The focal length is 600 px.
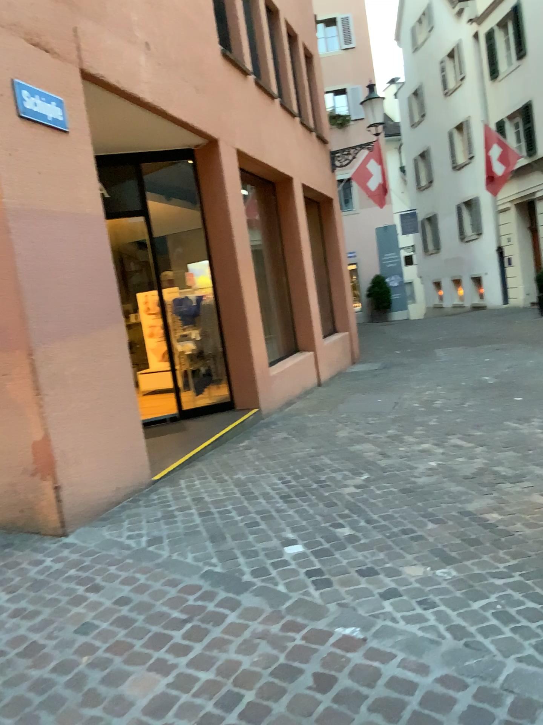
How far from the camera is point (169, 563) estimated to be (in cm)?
288

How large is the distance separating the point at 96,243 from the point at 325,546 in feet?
8.11

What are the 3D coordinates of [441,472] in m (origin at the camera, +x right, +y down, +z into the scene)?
(1.15, 0.80, 4.07)

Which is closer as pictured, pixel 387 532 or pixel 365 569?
pixel 365 569

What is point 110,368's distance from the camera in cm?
402

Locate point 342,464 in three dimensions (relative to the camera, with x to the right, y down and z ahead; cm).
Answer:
(53, 80, 442)

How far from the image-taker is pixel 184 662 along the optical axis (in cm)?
210

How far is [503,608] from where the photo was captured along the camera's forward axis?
2.23 metres

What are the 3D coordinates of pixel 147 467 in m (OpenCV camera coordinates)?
(-0.91, 0.84, 4.48)

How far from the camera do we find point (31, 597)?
8.82 feet

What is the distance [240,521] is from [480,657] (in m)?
1.64

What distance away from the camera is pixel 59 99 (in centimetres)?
381

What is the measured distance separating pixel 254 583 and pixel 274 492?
4.08ft

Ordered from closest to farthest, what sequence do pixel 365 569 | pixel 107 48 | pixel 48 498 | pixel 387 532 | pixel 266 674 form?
pixel 266 674 → pixel 365 569 → pixel 387 532 → pixel 48 498 → pixel 107 48

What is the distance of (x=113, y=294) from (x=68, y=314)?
55 centimetres

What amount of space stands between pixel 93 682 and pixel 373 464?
8.87 feet

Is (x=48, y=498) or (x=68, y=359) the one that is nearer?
(x=48, y=498)

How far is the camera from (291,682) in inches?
75.8

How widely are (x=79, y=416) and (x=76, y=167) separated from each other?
159 cm

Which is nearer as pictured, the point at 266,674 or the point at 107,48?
the point at 266,674

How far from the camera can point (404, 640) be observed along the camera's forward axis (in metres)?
2.08

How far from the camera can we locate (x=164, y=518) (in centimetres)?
350

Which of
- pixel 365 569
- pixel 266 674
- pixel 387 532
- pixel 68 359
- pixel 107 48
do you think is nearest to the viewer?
pixel 266 674
